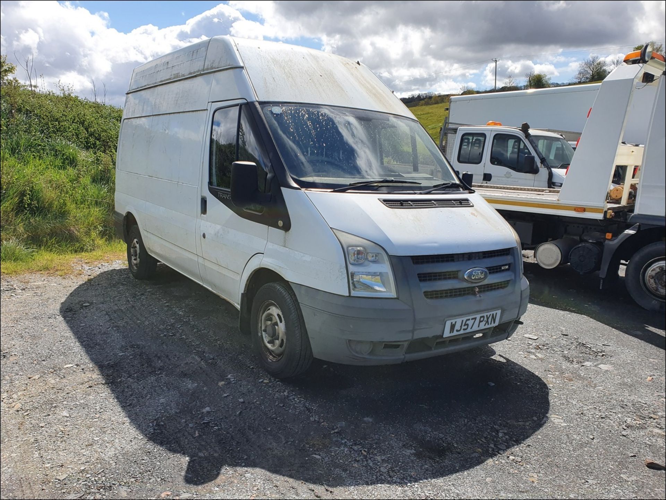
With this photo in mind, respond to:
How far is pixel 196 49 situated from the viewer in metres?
4.92

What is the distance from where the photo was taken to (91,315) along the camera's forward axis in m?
5.30

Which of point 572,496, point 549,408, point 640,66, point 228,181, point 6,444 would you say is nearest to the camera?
point 572,496

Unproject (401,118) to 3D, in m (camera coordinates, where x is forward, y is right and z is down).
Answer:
(4.77, 0.65, -1.26)

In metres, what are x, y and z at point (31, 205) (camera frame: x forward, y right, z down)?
(8.41, -5.11, -0.75)

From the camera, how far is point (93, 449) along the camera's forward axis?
2914mm

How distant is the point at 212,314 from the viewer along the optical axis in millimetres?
5414

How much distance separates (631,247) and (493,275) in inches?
124

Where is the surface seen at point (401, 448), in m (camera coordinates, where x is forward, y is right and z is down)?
(3.03, 0.41, 1.20)

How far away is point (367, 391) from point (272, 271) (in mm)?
1153

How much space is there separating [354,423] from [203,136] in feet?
9.56

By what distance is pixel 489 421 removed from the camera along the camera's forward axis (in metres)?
3.32

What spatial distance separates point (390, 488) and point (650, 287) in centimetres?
432

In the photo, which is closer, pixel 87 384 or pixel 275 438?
pixel 275 438

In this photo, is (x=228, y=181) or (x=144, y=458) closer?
(x=144, y=458)

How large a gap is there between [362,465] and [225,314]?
2940 mm

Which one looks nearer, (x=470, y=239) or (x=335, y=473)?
(x=335, y=473)

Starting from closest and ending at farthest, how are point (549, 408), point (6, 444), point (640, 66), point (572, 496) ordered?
point (572, 496), point (6, 444), point (549, 408), point (640, 66)

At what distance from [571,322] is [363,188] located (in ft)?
10.1

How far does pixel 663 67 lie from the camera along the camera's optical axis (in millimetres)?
2229

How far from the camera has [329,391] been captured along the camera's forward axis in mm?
3742

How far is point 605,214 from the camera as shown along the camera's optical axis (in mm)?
6324

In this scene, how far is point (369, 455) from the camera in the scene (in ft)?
9.66
